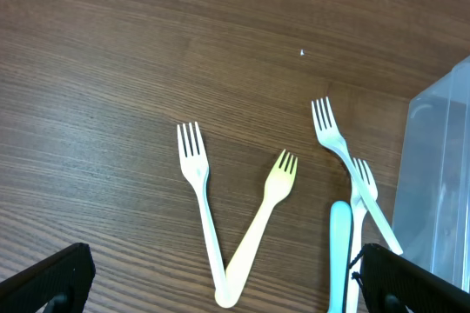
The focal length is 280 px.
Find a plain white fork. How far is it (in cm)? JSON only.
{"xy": [194, 162], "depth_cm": 27.5}
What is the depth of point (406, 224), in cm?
27.6
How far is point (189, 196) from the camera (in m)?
0.271
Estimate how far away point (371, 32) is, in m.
0.344
